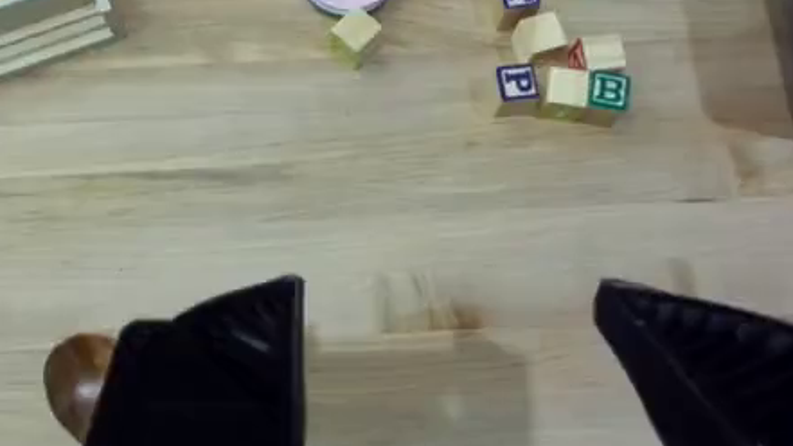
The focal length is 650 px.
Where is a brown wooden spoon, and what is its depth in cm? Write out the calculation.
Pixel: (80, 356)
Edges: (58, 421), (86, 335)
Span in pixels = √((86 − 58)² + (421 − 335)²) = 90 px
Actual span ≈ 6.3 cm
Depth = focal length × actual span / span in pixels = 650 × 6.3 / 90 = 45.5 cm
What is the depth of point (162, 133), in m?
0.54
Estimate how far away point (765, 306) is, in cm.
48.5
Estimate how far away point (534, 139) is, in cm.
52.1
